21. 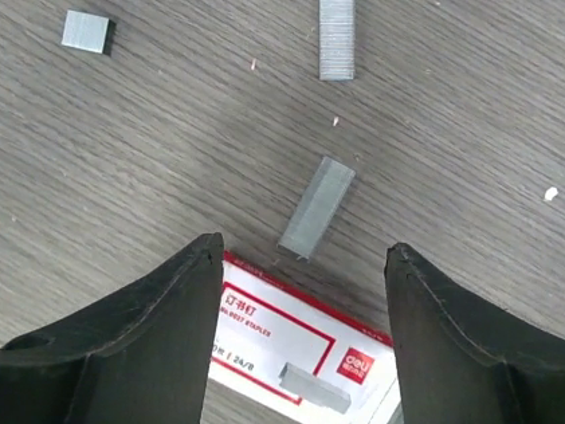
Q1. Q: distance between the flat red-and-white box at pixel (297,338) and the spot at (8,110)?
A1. ~12.9 cm

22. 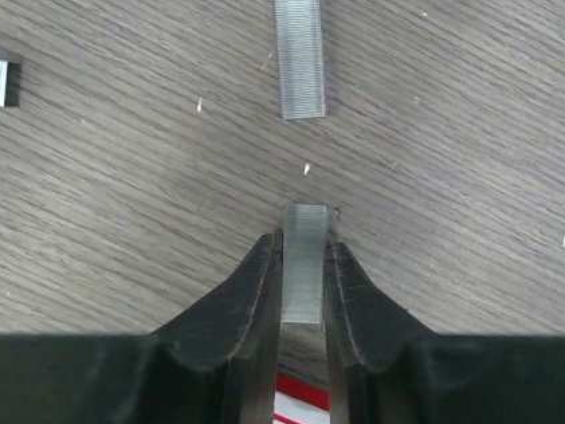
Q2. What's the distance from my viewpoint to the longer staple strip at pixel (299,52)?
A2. ~14.3 cm

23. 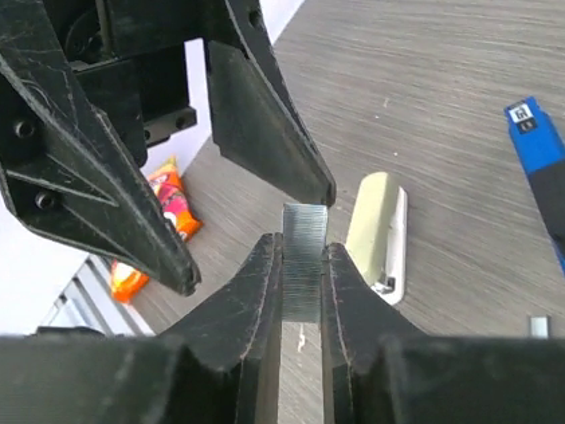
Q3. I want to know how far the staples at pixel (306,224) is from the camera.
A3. ~15.0 cm

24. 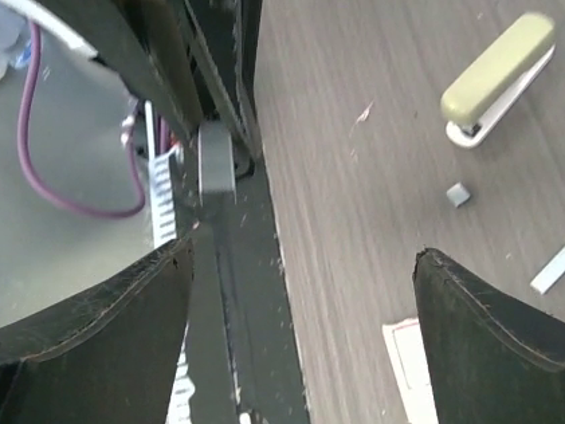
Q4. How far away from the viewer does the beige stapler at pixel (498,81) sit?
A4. ~35.1 cm

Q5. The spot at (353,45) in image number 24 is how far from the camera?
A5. ~47.1 cm

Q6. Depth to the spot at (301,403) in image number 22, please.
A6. ~14.9 cm

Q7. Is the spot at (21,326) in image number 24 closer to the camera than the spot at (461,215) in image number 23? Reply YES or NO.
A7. YES

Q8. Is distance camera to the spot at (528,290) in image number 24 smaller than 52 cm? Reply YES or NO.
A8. YES

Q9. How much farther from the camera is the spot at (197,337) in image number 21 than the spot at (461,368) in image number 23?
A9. 8.8 cm

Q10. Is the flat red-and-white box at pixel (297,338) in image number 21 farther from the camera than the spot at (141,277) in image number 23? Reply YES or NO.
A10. NO

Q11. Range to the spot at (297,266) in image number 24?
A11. ~44.0 cm

